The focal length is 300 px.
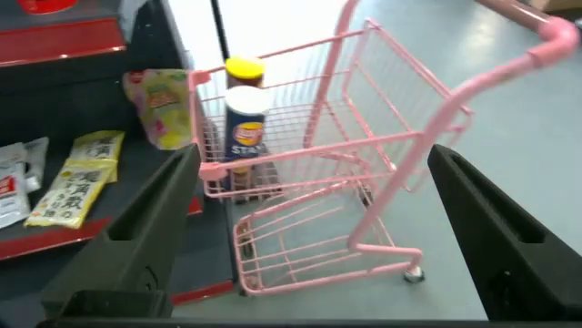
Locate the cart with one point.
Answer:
(383, 137)

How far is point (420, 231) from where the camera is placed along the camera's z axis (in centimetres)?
123.8

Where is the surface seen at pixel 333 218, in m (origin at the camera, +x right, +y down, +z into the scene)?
(0.183, 0.221, 1.247)

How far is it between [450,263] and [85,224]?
47.43 inches

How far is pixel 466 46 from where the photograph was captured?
92.56 inches

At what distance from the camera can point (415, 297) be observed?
1066 millimetres

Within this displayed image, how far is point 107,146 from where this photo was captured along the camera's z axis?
0.797 meters

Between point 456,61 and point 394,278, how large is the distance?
1839mm

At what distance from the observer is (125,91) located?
2.572 ft

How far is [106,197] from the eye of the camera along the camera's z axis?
0.713 m

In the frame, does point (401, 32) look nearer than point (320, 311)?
No

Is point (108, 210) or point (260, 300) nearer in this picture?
point (108, 210)

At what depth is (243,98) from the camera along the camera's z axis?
454 mm

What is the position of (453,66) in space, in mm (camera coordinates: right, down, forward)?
(1198, -717, 2176)

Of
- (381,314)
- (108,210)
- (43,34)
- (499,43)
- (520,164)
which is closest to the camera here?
(43,34)

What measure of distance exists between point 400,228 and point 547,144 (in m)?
1.052

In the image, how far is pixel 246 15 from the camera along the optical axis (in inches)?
102.88

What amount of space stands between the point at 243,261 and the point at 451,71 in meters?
1.982
